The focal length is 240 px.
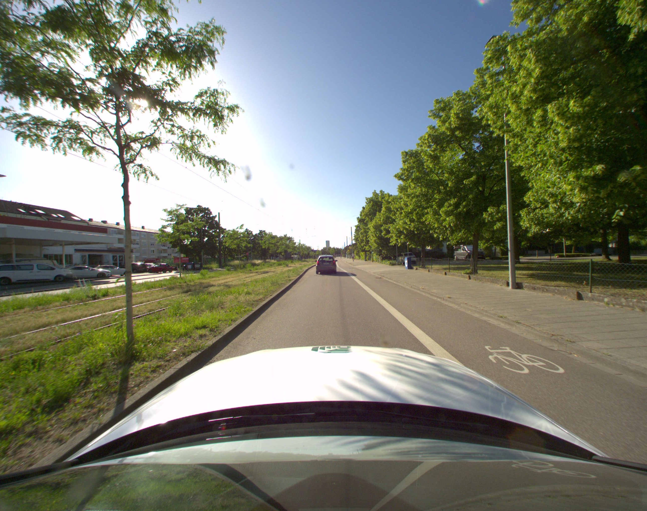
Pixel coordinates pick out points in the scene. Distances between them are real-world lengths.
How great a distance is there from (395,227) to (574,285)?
1349 cm

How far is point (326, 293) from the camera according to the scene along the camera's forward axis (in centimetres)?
950

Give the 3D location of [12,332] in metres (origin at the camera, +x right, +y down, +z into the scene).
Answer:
(-7.05, 1.74, 5.41)

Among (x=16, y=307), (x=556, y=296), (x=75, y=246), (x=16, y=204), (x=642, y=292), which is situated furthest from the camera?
(x=16, y=204)

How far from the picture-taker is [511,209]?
8.46m

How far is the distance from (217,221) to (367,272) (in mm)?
39137

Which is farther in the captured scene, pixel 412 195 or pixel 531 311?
pixel 412 195

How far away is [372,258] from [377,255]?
367 centimetres

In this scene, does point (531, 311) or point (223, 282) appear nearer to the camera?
point (531, 311)

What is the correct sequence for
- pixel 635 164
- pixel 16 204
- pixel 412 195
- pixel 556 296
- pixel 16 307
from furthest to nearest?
pixel 16 204, pixel 412 195, pixel 16 307, pixel 556 296, pixel 635 164

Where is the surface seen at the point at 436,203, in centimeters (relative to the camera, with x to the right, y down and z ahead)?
(596, -275, 1331)

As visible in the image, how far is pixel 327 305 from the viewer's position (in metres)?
7.17

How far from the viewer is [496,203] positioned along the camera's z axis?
10107 millimetres

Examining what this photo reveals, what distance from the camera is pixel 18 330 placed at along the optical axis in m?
5.57

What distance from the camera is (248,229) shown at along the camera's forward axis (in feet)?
242

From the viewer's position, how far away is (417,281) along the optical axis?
11.9 metres

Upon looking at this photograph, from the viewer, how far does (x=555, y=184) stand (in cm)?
522

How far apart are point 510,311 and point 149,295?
12553 millimetres

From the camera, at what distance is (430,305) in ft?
22.7

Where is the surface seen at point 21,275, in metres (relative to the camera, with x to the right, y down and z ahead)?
(-28.20, 1.96, 22.30)

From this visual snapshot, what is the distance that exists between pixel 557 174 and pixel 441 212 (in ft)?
20.4

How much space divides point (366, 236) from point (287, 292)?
90.4 feet

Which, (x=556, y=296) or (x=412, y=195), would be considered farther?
(x=412, y=195)
